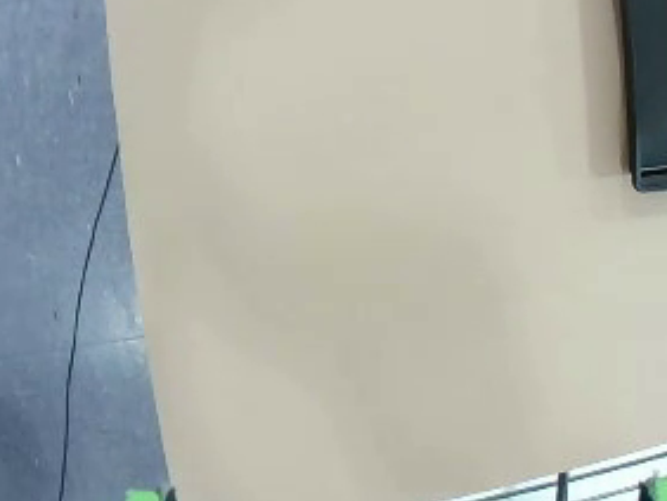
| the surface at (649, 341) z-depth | 65.6 centimetres |
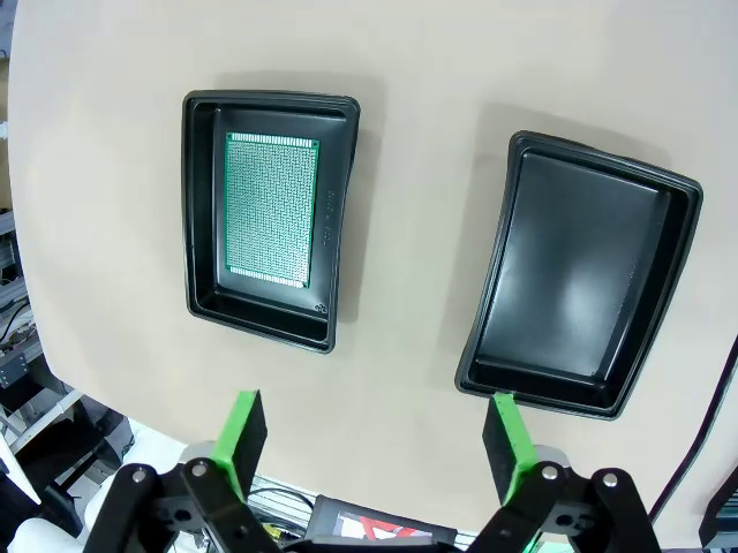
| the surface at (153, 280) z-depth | 37.8 centimetres |
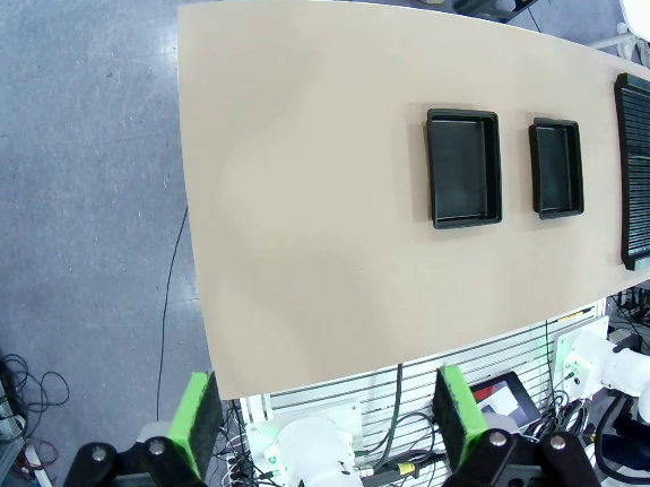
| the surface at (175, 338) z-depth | 141.4 centimetres |
